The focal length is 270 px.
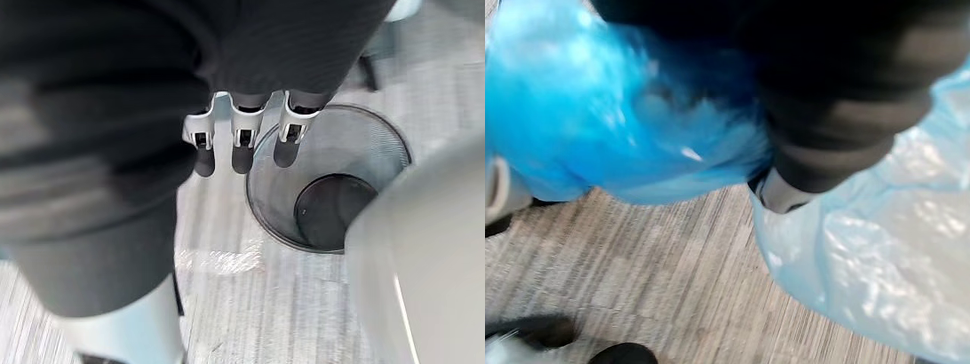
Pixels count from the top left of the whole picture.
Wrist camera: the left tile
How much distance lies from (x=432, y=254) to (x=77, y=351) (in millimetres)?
148

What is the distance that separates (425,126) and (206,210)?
1.739ft

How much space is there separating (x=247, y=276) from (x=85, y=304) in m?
0.611

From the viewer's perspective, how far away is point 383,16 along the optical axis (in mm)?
67

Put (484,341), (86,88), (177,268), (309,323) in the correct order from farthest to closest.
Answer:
1. (177,268)
2. (309,323)
3. (484,341)
4. (86,88)

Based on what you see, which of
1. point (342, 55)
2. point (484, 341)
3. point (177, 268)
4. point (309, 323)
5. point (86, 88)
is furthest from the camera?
point (177, 268)

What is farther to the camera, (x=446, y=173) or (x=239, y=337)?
(x=239, y=337)

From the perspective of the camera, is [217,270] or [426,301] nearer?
[426,301]

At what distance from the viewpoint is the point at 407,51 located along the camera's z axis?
61.0 cm

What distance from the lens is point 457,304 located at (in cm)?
12.3

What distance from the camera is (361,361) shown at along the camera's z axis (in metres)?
0.504

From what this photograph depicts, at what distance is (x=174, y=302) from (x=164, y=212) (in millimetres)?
27

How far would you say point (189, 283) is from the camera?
2.254 feet

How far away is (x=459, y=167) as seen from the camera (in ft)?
0.460

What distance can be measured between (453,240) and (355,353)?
494mm

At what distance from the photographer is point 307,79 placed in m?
0.080

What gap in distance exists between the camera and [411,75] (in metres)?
0.596

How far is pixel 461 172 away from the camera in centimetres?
13.8

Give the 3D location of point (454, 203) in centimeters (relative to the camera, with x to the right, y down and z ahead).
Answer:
(10.3, 1.1, 13.5)

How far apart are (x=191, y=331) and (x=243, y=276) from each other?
19.5 cm

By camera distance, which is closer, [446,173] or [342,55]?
[342,55]

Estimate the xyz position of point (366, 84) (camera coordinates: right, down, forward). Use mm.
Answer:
(281, -222, 628)

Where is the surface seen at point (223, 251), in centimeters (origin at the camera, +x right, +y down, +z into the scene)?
(-4.9, 17.6, 67.0)
